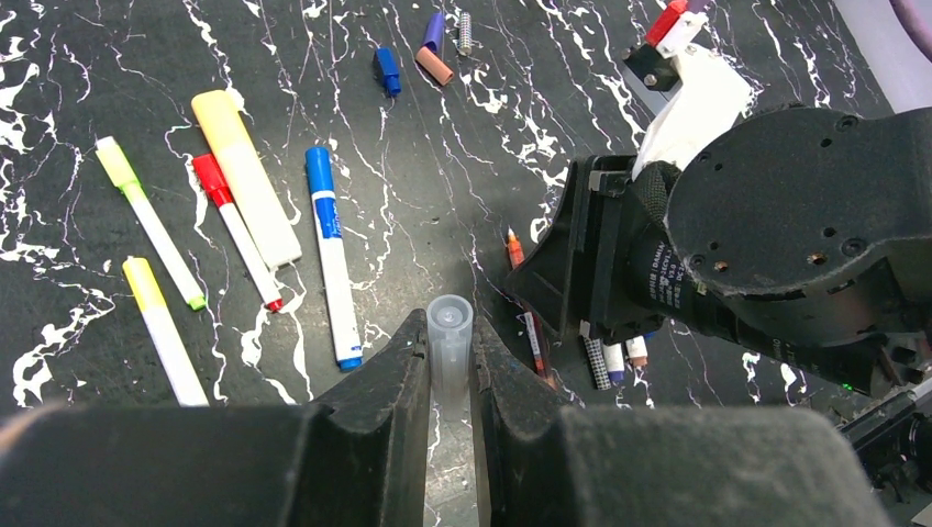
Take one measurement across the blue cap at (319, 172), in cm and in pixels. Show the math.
True size ≈ 2.9 cm
Endpoints: (316, 147), (322, 190)
Size in pixels = √((322 - 316)² + (190 - 147)²) = 43 px
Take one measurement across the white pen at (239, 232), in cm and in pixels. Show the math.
True size ≈ 10.4 cm
Endpoints: (201, 156), (277, 309)
Size in pixels = √((277 - 201)² + (309 - 156)²) = 171 px
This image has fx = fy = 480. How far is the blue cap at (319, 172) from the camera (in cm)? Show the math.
Depth = focal length · true size / size in pixels = 480 · 2.9 / 43 = 32.4 cm
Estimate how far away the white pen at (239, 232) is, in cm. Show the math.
Depth = focal length · true size / size in pixels = 480 · 10.4 / 171 = 29.2 cm
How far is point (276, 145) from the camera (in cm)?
31.6
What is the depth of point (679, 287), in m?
0.21
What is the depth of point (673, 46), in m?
0.22
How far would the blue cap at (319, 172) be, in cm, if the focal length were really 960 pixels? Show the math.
Depth = focal length · true size / size in pixels = 960 · 2.9 / 43 = 64.7 cm
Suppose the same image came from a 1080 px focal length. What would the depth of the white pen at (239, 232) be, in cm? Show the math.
Depth = focal length · true size / size in pixels = 1080 · 10.4 / 171 = 65.7 cm
